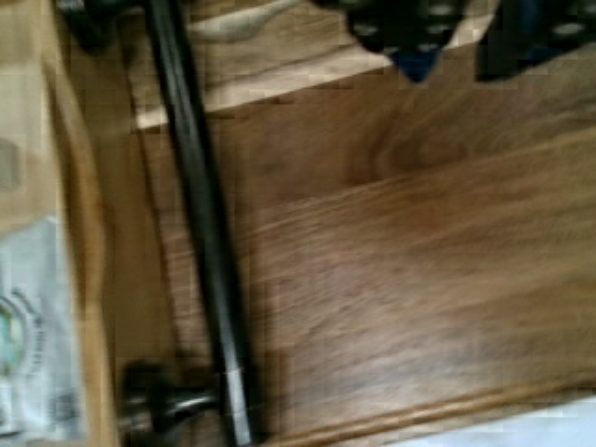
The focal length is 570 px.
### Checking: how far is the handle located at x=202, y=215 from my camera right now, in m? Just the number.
0.297

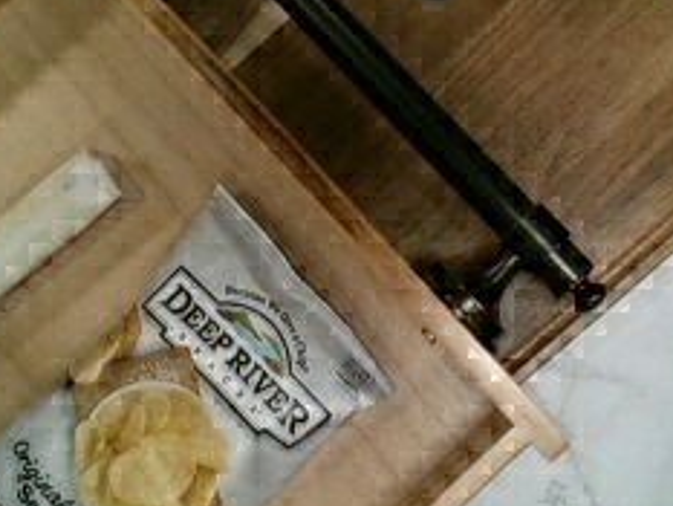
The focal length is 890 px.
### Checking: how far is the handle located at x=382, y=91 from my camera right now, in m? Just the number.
0.389

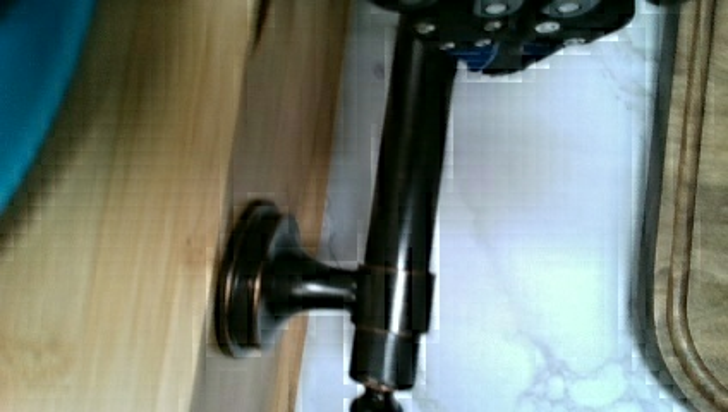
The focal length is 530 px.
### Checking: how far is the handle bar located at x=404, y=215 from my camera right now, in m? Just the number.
0.152

